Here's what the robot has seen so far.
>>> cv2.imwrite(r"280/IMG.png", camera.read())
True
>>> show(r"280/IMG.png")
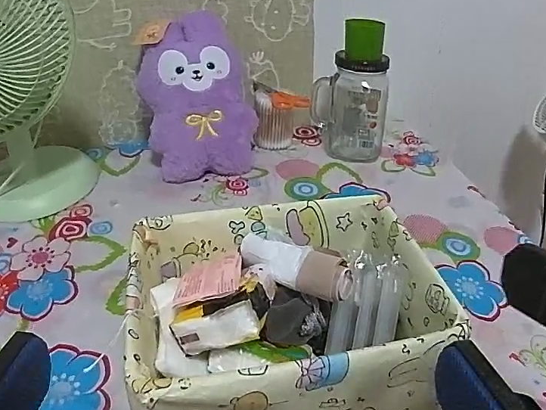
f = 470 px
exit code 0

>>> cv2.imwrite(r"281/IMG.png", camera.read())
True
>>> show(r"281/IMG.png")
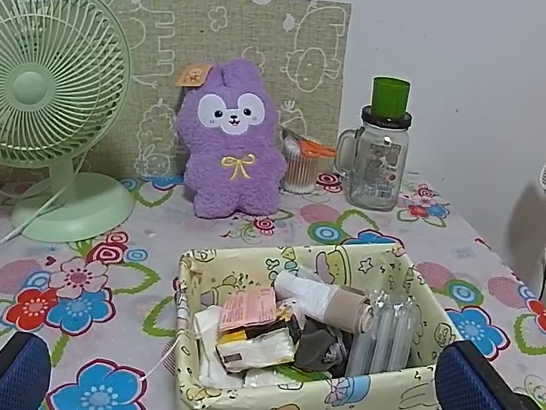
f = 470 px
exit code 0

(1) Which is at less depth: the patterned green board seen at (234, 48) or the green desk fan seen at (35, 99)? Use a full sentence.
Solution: Depth-wise, of the patterned green board seen at (234, 48) and the green desk fan seen at (35, 99), the nearer is the green desk fan.
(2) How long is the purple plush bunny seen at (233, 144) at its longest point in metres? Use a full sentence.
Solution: Lengthwise, the purple plush bunny seen at (233, 144) comes in at around 0.217 m.
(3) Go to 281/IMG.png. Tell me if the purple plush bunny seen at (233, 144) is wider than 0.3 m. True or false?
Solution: false
